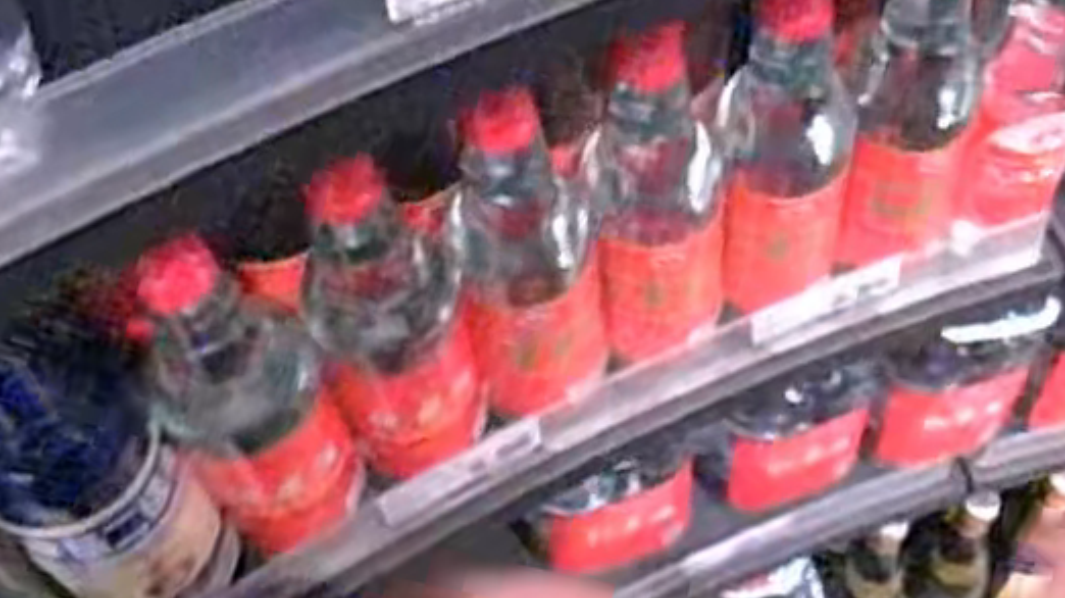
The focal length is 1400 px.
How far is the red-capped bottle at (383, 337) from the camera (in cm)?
63.7
